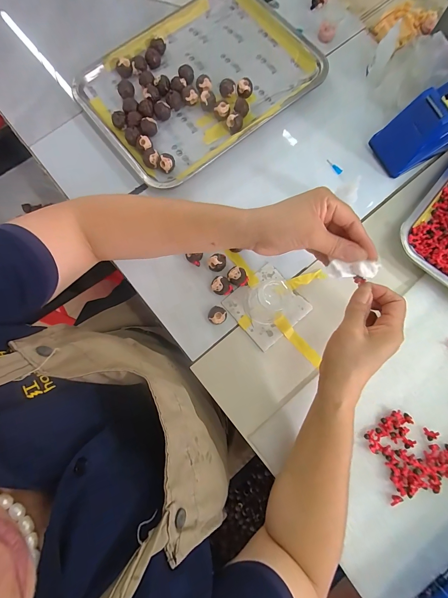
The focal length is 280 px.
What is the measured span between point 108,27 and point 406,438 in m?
0.842

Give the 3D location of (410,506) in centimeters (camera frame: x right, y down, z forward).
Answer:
(22.3, 24.8, 33.1)

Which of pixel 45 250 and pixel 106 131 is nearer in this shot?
pixel 45 250

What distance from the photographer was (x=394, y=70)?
43.5cm

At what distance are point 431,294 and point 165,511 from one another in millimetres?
411

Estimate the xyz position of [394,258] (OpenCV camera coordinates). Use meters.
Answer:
(0.246, -0.058, 0.400)

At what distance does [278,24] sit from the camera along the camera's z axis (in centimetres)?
48.7

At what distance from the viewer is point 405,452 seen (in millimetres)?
343

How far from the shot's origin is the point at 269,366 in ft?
1.213

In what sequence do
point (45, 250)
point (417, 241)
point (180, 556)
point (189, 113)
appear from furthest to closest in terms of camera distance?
point (189, 113), point (417, 241), point (45, 250), point (180, 556)

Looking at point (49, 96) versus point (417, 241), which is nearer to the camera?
point (417, 241)

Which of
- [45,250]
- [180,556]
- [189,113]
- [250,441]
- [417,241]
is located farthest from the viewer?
[189,113]

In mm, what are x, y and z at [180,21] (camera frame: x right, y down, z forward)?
(-76, -478, 477)

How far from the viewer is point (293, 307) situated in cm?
38.5

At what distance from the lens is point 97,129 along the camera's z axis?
0.422 m

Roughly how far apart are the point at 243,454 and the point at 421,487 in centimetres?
27.0

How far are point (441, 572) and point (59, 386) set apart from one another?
468 mm

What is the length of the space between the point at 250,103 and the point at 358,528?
617 millimetres

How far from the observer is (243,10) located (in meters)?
0.493

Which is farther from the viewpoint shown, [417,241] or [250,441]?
[417,241]

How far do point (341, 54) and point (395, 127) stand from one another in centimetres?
20.6

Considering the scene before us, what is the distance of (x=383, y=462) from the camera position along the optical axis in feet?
1.121

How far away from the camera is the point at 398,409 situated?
13.86 inches
